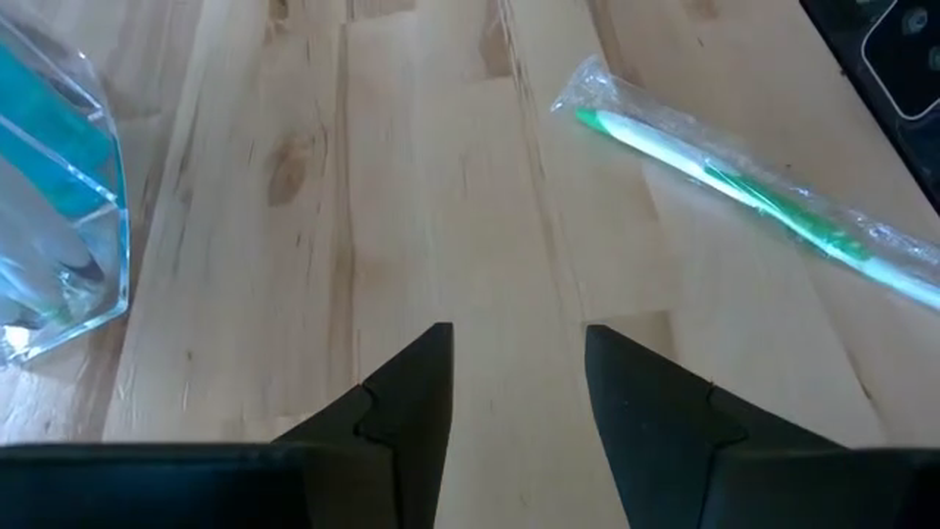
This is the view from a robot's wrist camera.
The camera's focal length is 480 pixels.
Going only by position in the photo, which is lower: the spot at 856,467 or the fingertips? the spot at 856,467
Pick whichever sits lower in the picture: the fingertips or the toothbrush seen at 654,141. the fingertips
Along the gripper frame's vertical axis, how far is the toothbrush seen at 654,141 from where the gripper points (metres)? up 0.038m
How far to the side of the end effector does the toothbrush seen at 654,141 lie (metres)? right 0.062m
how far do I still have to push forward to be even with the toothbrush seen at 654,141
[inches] 3.9in
